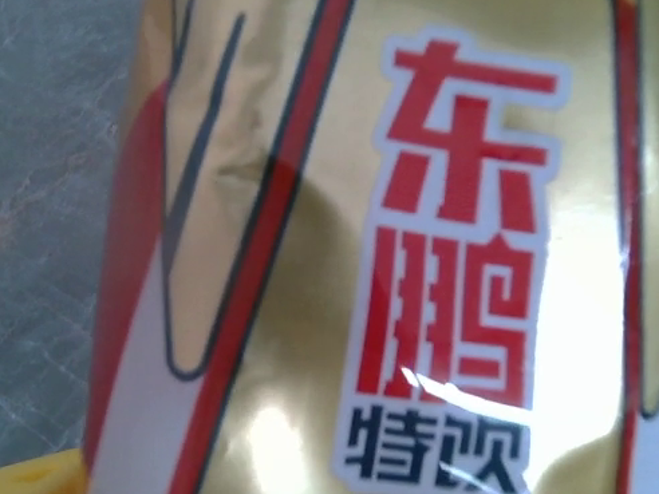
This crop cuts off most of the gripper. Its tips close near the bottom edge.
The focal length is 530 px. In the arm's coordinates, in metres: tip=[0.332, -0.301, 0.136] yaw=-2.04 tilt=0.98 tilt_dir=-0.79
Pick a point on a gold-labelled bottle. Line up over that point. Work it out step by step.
Gold-labelled bottle: at (418, 291)
Where the gripper would land: (337, 473)
Gap right in the picture ≈ -0.010 m, after correcting for the viewing angle (in raw pixels, the point is right of the landing spot)
Gap up in the picture ≈ 0.014 m
Picture right, in the arm's axes = (cos(yaw), sin(yaw)) = (cos(-2.04), sin(-2.04)) = (-0.452, -0.892)
Picture up, in the arm's axes = (-sin(yaw), cos(yaw)) = (0.892, -0.452)
Move = gap right × picture right + gap up × picture up = -0.010 × (-0.452, -0.892) + 0.014 × (0.892, -0.452) = (0.017, 0.003) m
New position = tip + move = (0.332, -0.301) + (0.017, 0.003) = (0.349, -0.298) m
Distance to move = √(0.017² + 0.003²) = 0.017 m
Lined up before the move (within 0.02 m)? 0.017 < 0.02, so yes
